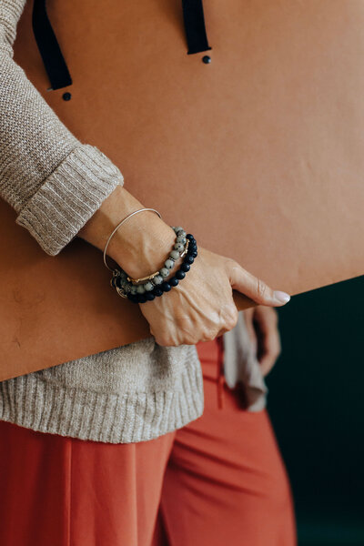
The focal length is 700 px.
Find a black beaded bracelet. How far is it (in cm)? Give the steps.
Position in the image: (173, 278)
Endpoints: (133, 302), (197, 249)
Size in pixels = sqrt((197 - 133)^2 + (302 - 249)^2) = 83 px
Physical size ≈ 6.3 cm
Distance = focal length * physical size / size in pixels = 700 * 6.3 / 83 = 53.1 cm
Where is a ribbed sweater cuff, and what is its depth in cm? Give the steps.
Position in the image: (69, 197)
Endpoints: (35, 237), (106, 156)
Size in pixels = sqrt((106 - 35)^2 + (237 - 156)^2) = 108 px
Physical size ≈ 8.2 cm
Distance = focal length * physical size / size in pixels = 700 * 8.2 / 108 = 53.1 cm
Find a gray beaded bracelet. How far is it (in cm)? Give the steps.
Position in the image: (156, 277)
Endpoints: (118, 294), (189, 241)
Size in pixels = sqrt((189 - 118)^2 + (294 - 241)^2) = 89 px
Physical size ≈ 6.8 cm
Distance = focal length * physical size / size in pixels = 700 * 6.8 / 89 = 53.5 cm
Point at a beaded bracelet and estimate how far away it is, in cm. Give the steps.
Position in the image: (158, 277)
Endpoints: (122, 297), (197, 245)
Size in pixels = sqrt((197 - 122)^2 + (297 - 245)^2) = 91 px
Physical size ≈ 7.0 cm
Distance = focal length * physical size / size in pixels = 700 * 7.0 / 91 = 53.8 cm
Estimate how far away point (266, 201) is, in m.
0.586
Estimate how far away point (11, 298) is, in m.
0.567
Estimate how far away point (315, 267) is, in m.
0.587
